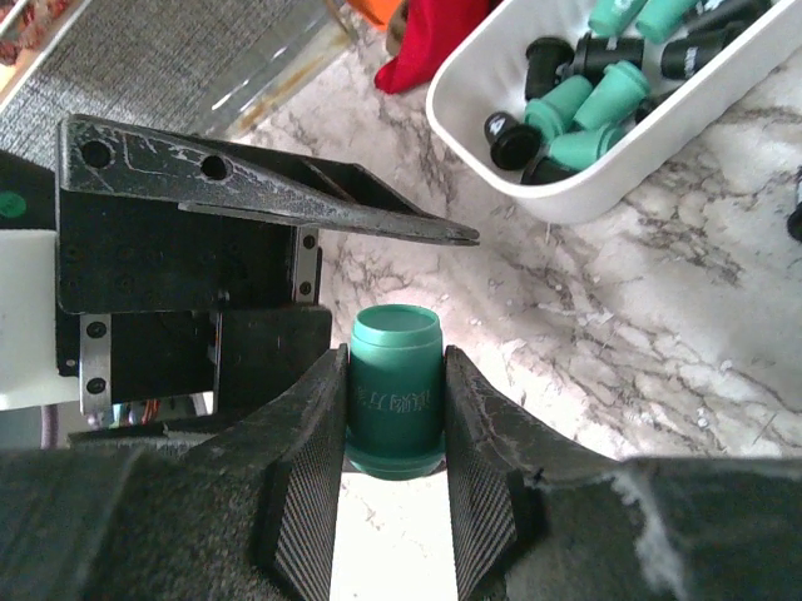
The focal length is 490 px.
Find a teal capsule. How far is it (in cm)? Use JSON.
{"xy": [395, 388], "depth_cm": 12.9}
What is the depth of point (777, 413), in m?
0.239
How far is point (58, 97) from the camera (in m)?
0.582
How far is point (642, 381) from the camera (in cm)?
27.6
